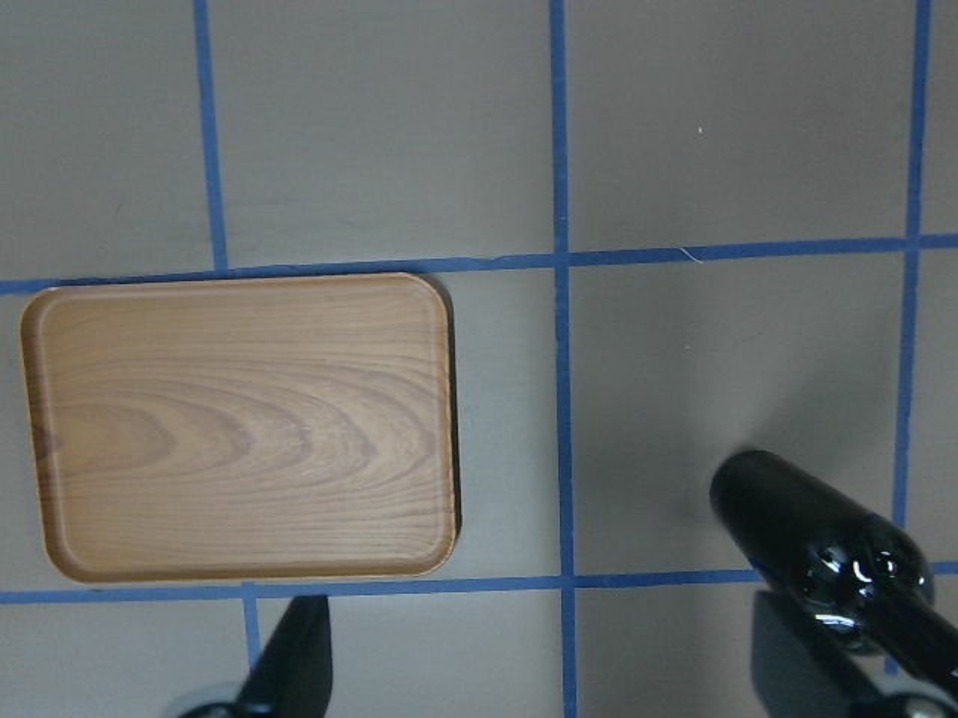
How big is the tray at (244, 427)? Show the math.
Real span: about 31.5 cm
Edges: (32, 438), (451, 422)
Apparent span = sqrt((451 - 32)^2 + (438 - 422)^2) = 419 px
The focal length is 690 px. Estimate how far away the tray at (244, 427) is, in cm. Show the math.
Depth = focal length * real span / apparent span = 690 * 31.5 / 419 = 51.9 cm
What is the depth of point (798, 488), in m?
0.42
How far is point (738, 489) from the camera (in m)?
0.47
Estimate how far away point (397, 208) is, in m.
0.49
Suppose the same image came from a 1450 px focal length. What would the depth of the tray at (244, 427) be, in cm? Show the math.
Depth = focal length * real span / apparent span = 1450 * 31.5 / 419 = 109.0 cm
